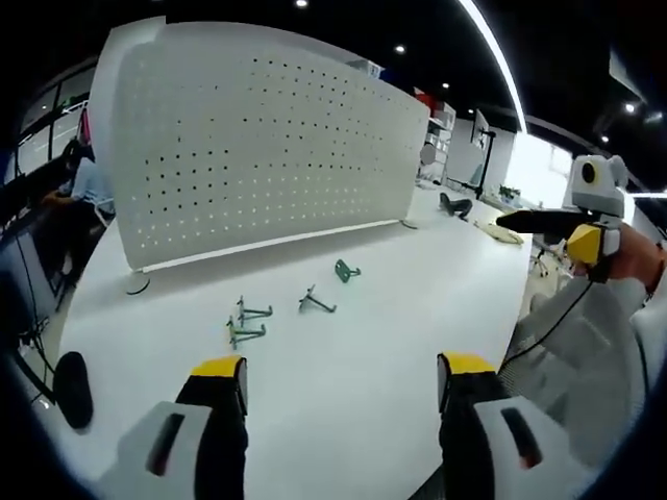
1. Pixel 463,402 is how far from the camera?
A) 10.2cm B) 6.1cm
B
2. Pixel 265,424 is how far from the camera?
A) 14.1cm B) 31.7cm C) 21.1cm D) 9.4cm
A
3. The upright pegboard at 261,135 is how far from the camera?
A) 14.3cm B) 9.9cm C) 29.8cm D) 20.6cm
C
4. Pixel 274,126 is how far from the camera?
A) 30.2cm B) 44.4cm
A
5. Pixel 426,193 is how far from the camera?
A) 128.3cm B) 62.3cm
A
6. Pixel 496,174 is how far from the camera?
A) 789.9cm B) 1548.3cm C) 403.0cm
C
